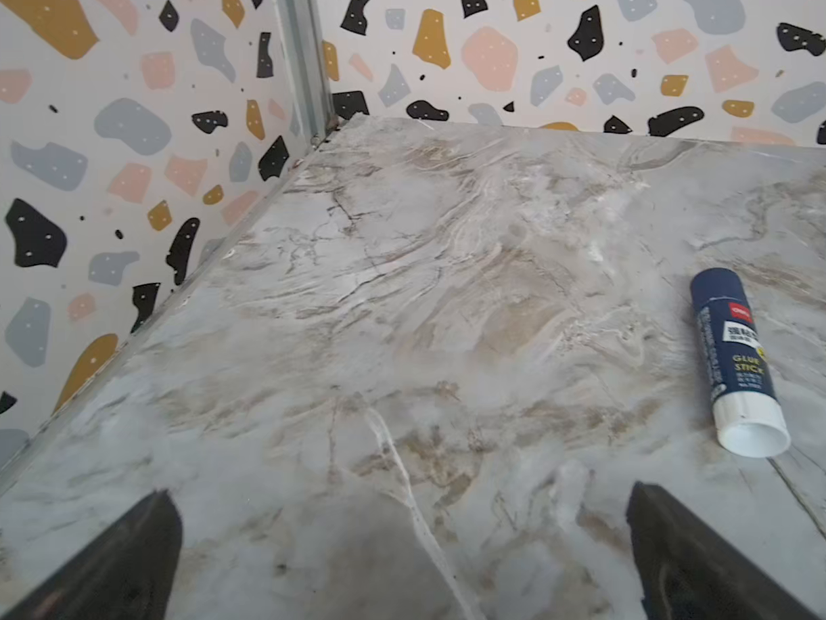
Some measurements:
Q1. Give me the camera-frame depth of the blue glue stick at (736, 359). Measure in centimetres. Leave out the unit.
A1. 21.3

